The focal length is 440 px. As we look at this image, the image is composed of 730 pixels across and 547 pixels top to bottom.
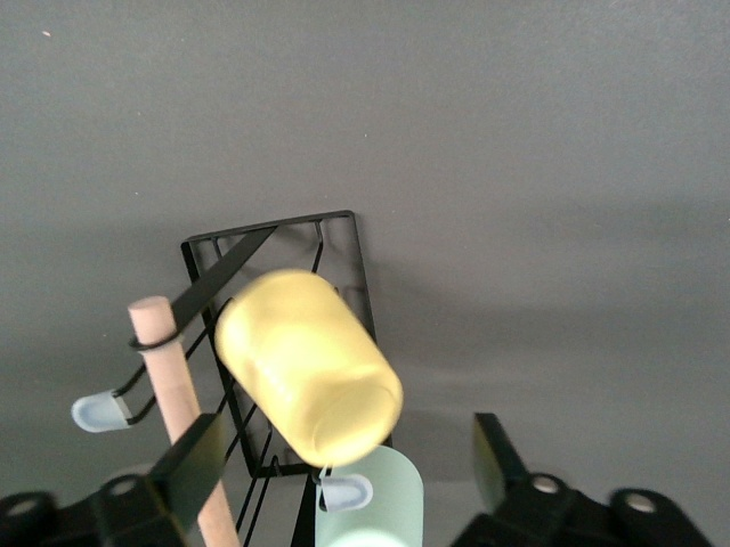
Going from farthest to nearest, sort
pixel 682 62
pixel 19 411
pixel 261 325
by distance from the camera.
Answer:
pixel 19 411
pixel 682 62
pixel 261 325

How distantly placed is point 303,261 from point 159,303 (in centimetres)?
17.8

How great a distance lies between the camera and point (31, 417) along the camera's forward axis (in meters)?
0.399

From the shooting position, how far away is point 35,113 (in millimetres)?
309

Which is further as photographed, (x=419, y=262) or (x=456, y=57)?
(x=419, y=262)

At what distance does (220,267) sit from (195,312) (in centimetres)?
6.3

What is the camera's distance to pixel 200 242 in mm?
337

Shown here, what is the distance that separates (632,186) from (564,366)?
5.96 inches

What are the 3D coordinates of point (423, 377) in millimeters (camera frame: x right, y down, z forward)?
(47, 87, 373)

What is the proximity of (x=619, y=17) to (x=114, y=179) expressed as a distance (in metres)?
0.363

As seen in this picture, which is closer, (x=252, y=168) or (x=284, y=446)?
(x=252, y=168)

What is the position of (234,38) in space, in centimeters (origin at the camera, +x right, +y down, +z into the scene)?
(-8.9, -15.7, 29.0)

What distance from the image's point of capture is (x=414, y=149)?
0.311 metres

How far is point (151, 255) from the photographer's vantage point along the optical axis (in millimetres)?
343

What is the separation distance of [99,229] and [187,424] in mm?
225

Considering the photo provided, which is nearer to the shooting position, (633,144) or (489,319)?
(633,144)

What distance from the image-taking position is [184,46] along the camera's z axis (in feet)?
0.959

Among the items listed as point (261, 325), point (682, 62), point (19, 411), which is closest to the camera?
point (261, 325)

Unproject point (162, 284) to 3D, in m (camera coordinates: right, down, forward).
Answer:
(-0.164, 0.007, 0.350)

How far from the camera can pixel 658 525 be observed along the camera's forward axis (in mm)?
89

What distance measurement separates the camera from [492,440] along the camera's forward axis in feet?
0.420

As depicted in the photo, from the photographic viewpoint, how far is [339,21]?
285mm

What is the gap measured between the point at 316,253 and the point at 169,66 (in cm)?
16.3
